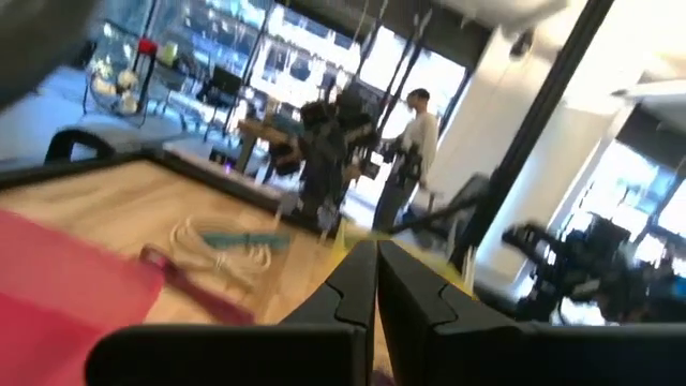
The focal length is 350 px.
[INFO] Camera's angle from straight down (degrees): 78°
